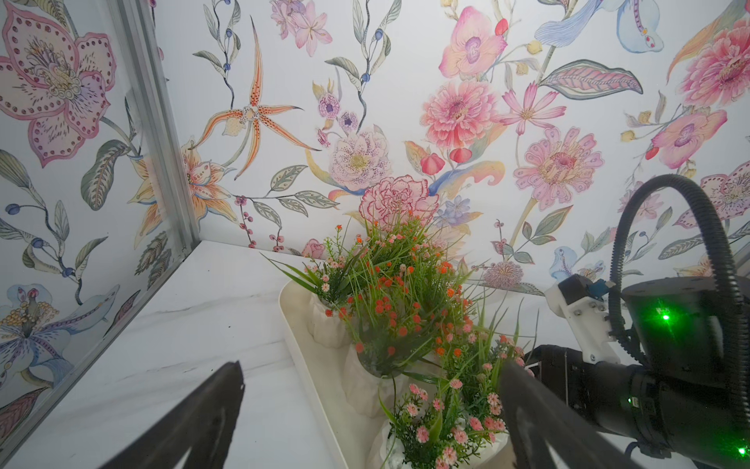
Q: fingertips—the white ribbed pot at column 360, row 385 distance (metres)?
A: 0.290
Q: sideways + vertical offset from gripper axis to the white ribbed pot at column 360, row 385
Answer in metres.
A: left by 0.014 / down by 0.241
